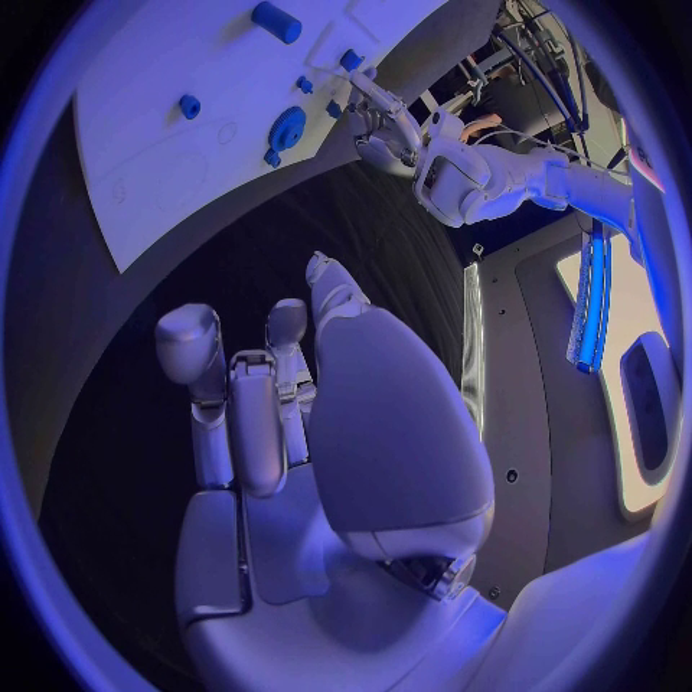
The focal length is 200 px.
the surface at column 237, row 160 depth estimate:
0.6 feet
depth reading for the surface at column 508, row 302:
6.0 feet
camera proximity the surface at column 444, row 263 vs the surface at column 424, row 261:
the surface at column 424, row 261
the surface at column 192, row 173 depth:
0.5 feet
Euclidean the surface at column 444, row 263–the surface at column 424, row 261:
2.4 feet
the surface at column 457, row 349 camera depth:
6.7 feet
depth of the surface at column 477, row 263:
8.6 feet
